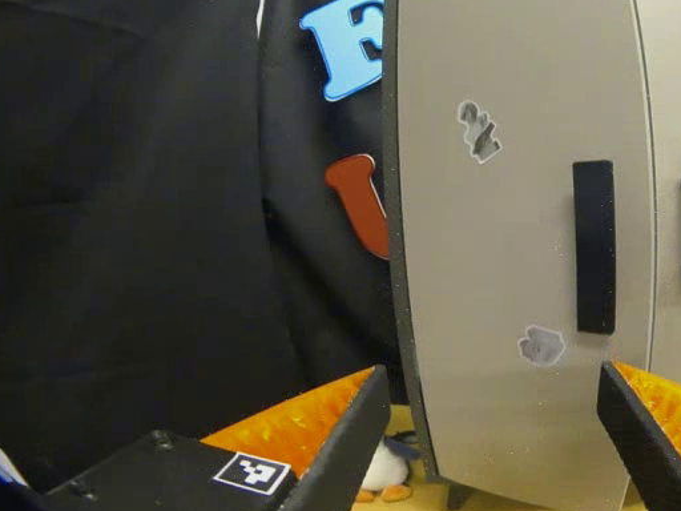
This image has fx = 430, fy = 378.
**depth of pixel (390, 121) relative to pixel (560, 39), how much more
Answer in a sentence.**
Taking pixel (560, 39) as the reference, pixel (390, 121) is farther away by 14.5 cm.

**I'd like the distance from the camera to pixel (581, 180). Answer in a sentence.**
Relative to the camera, pixel (581, 180) sits at a depth of 28.2 cm.

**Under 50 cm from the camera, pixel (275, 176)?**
no

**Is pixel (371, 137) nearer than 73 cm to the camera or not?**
no

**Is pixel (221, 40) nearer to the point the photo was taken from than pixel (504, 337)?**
no

